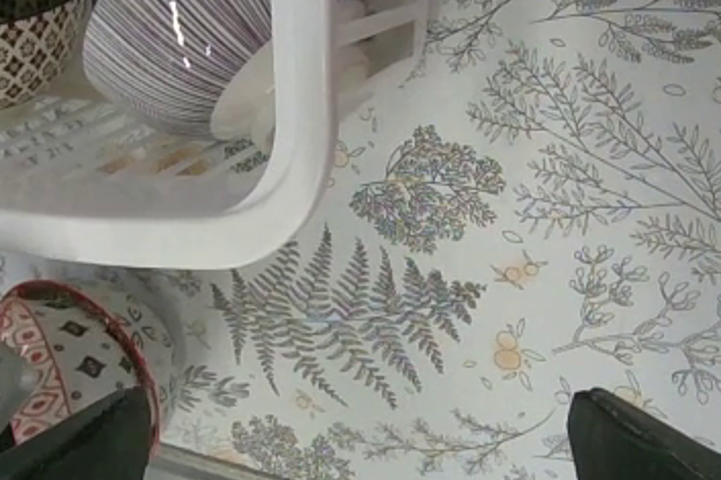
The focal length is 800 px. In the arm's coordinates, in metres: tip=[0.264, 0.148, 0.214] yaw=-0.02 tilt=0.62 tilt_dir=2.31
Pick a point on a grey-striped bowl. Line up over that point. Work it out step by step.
Grey-striped bowl: at (180, 17)
Going straight down, the gripper lands at: (597, 123)
Error right in the picture: about -0.106 m
Error up in the picture: about 0.049 m
Picture right, in the arm's axes = (cos(yaw), sin(yaw)) = (cos(-0.02), sin(-0.02)) = (1.000, -0.020)
Picture up, in the arm's axes = (-sin(yaw), cos(yaw)) = (0.020, 1.000)
Move = error right * picture right + error up * picture up = -0.106 * (1.000, -0.020) + 0.049 * (0.020, 1.000) = (-0.105, 0.051) m
Target = tip + move = (0.264, 0.148) + (-0.105, 0.051) = (0.159, 0.199) m
Distance to move = sqrt((-0.105)^2 + 0.051^2) = 0.117 m
Lined up before moving (within 0.02 m)? 0.117 >= 0.02, so no
